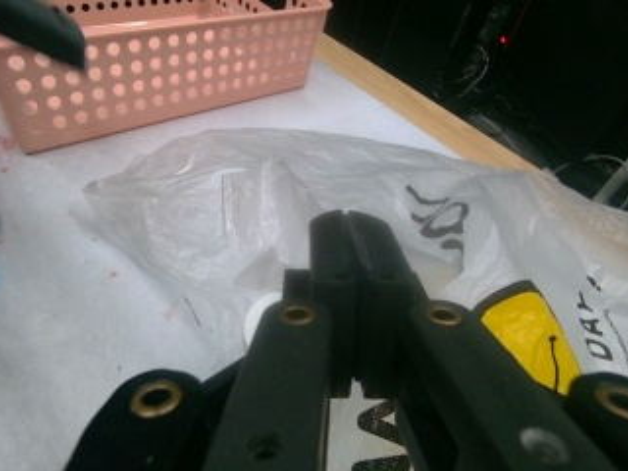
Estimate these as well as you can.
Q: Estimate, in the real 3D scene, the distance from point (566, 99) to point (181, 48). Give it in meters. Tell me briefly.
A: A string stretched from point (566, 99) to point (181, 48) would measure 1.618 m.
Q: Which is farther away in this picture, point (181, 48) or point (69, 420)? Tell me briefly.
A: Between point (181, 48) and point (69, 420), the one lying at greater depth is point (181, 48).
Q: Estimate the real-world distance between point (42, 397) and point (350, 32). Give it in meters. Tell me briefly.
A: A straight line from point (42, 397) to point (350, 32) would be 1.420 m long.
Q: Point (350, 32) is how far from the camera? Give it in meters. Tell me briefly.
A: From the viewpoint of this photo, point (350, 32) is 1.385 m away.
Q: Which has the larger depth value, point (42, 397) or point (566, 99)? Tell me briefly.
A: Of point (42, 397) and point (566, 99), the camera is farther from point (566, 99).
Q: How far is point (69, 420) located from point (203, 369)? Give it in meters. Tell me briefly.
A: The segment joining point (69, 420) and point (203, 369) has a length of 0.062 m.
